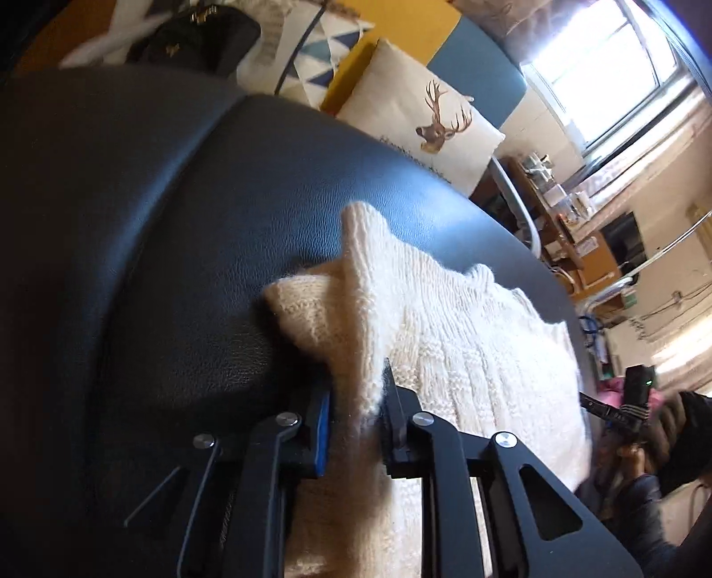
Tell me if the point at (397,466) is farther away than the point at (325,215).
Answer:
no
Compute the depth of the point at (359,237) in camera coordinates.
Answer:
Looks like 13.9cm.
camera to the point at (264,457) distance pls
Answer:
Somewhere near 6.1cm.
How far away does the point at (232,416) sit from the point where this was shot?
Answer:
The camera is 10.6cm from the point at (232,416).
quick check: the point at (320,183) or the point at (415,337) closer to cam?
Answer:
The closer one is the point at (415,337).
